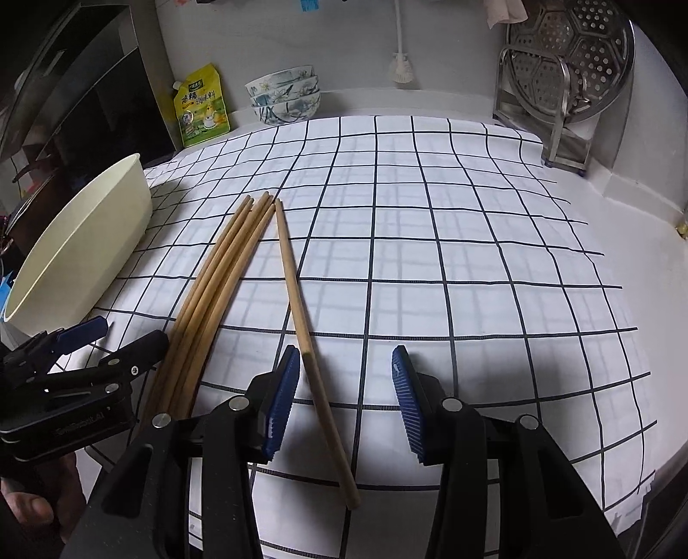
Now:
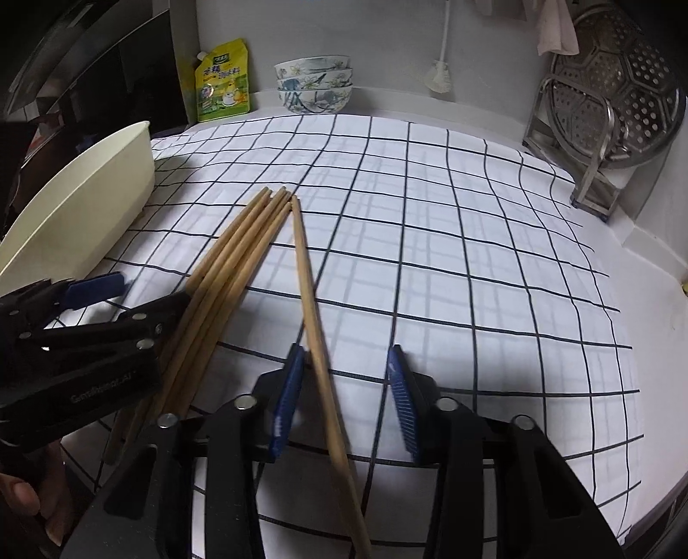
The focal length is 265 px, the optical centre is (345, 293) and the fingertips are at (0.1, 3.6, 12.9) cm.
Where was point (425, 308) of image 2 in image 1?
[398, 271]
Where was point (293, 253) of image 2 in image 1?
[278, 245]
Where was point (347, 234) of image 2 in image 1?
[325, 222]
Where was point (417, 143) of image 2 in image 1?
[385, 134]
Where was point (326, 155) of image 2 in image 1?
[302, 159]
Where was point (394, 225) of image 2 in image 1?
[366, 207]
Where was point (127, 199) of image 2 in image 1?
[130, 225]
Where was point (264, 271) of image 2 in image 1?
[255, 263]
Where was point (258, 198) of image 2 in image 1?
[243, 205]
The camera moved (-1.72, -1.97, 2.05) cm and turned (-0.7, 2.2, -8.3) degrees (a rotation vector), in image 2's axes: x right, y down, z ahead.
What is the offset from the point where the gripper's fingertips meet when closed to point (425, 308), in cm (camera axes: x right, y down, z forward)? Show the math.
Same point in image 1: (398, 271)
Lens distortion: small
With the camera's turn undone = (398, 271) rotated by (0.7, -2.2, 8.3) degrees = (390, 275)
Disparity in x = 390 - 425 = -35 px
Pixels from centre = 390 - 345 = 45 px
Depth = (focal length · move right - pixels from centre · move ahead) / disparity = (265 · (-1.72) - 45 · 2.05) / (-35) = (-455.8 - 92.25) / (-35) = -548.05 / (-35) = 15.7 cm
Right of the camera ≈ 4.9 cm
Down from the camera ≈ 0.9 cm
Offset = (right, down, depth) - fingertips = (4.9, 0.9, 15.7) - (0.1, 3.6, 12.9) = (4.8, -2.7, 2.8) cm
Between the fingers? no
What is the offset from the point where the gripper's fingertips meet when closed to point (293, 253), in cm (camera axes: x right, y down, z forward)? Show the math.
Same point in image 1: (278, 245)
Lens distortion: small
With the camera's turn undone = (278, 245) rotated by (0.7, -2.2, 8.3) degrees = (275, 231)
Disparity in y = 231 - 253 = -22 px
Pixels from centre = 231 - 293 = -62 px
Depth = (focal length · move down - pixels from centre · move ahead) / disparity = (265 · (-1.97) - (-62) · 2.05) / (-22) = (-522.05 - (-127.1)) / (-22) = -394.95 / (-22) = 18.0 cm
Right of the camera = (x - centre x) · depth / focal length = (293 - 345) · 18.0 / 265 = -3.5 cm
Down from the camera = (y - centre y) · depth / focal length = (253 - 293) · 18.0 / 265 = -2.7 cm
Offset = (right, down, depth) - fingertips = (-3.5, -2.7, 18.0) - (0.1, 3.6, 12.9) = (-3.6, -6.3, 5.1) cm
Between the fingers? no
